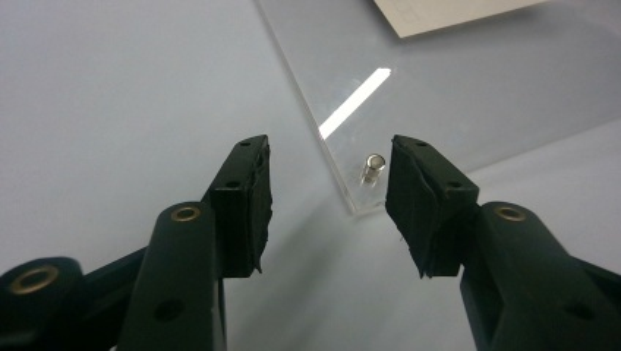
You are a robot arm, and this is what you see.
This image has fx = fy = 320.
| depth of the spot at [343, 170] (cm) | 14.3 |
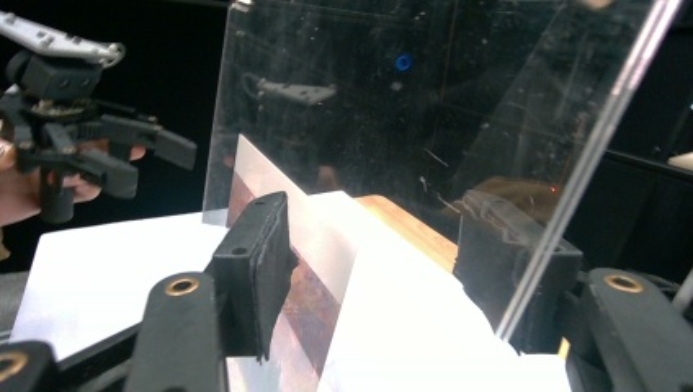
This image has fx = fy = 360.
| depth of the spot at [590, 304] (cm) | 6.3 |
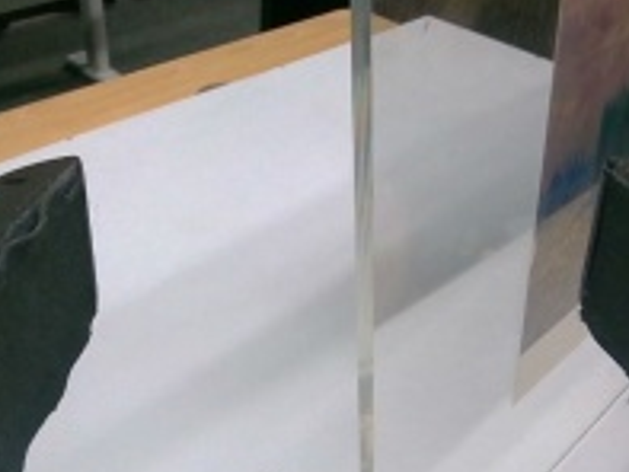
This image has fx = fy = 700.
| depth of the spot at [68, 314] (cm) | 9.5 |
